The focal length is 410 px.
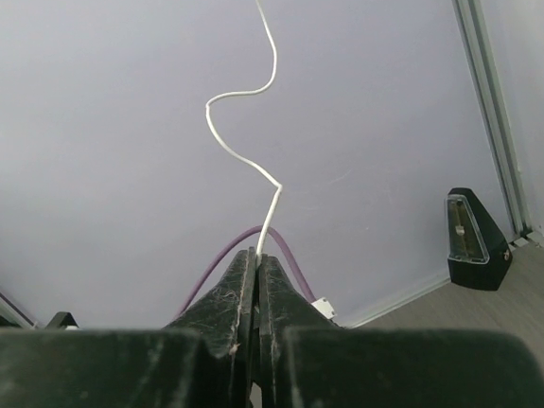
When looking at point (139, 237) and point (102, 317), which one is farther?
point (102, 317)

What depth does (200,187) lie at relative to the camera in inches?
30.64

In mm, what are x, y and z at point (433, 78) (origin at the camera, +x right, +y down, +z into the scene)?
(294, -229, 752)

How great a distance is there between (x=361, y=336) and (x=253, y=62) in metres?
0.71

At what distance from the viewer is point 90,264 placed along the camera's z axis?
32.07 inches

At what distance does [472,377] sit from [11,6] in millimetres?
784

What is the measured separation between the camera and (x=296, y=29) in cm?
68.7

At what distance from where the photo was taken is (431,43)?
726mm

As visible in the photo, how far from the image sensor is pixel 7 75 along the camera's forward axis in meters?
0.66

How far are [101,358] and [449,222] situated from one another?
0.83m

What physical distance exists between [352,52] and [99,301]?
27.65 inches

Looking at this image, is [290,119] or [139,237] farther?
[139,237]

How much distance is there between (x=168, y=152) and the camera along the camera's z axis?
0.74 metres

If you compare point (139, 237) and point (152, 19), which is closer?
point (152, 19)

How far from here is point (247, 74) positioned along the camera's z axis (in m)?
0.70

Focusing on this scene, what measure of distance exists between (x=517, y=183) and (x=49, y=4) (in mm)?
908

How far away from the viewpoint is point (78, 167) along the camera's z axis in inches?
28.78

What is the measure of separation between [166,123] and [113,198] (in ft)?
0.59

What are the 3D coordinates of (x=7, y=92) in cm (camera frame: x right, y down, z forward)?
(-43.7, -18.4, 66.5)

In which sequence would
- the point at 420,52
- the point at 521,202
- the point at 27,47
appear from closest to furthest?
the point at 27,47 → the point at 420,52 → the point at 521,202

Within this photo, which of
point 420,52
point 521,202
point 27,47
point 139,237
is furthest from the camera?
point 521,202

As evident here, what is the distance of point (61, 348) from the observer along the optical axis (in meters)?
0.03

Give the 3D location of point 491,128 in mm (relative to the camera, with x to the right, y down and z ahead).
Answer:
(421, -145, 792)
